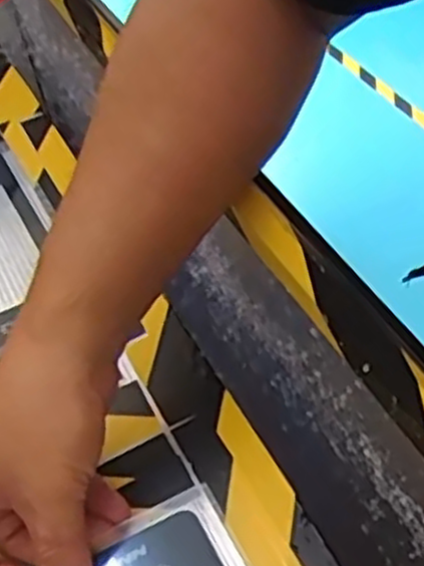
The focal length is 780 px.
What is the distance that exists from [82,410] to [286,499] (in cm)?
11.7

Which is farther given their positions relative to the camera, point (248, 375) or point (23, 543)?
point (248, 375)

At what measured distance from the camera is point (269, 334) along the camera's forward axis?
1.493ft

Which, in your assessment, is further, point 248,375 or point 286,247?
point 248,375

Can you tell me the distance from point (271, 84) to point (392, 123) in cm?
28.1

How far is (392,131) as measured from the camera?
63.3cm

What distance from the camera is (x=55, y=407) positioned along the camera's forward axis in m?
0.34

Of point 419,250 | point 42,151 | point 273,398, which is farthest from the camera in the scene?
point 419,250

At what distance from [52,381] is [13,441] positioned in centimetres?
3.2

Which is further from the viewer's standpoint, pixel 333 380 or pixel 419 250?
pixel 419 250

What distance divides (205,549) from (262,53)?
23.8 cm

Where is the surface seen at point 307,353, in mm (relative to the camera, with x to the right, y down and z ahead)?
(50, 37, 406)

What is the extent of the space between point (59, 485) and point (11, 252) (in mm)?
235

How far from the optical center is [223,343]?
57.5 centimetres

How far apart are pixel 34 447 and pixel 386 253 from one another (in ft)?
1.44

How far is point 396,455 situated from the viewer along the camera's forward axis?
0.35 metres

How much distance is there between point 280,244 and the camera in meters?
0.39

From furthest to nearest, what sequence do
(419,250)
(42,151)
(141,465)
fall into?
(419,250)
(42,151)
(141,465)

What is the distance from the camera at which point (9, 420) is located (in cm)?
34.7

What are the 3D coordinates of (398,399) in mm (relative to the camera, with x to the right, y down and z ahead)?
(78, 49, 323)

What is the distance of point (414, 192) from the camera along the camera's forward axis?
0.66 meters

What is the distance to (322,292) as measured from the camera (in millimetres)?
361

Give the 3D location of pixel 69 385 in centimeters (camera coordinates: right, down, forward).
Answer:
(-6.2, 4.5, 34.4)
